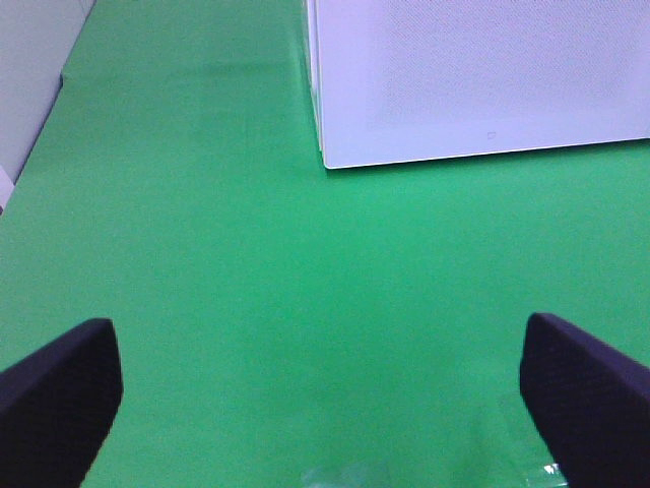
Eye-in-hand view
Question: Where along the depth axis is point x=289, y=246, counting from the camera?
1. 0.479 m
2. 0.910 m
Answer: 1

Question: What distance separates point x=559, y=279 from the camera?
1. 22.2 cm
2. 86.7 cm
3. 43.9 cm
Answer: 3

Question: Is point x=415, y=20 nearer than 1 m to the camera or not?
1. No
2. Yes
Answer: 2

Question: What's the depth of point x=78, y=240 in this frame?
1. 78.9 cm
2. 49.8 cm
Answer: 2

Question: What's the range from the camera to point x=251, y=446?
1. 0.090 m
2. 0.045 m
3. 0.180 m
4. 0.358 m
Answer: 4

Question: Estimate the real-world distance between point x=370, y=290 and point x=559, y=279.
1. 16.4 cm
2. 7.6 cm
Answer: 1

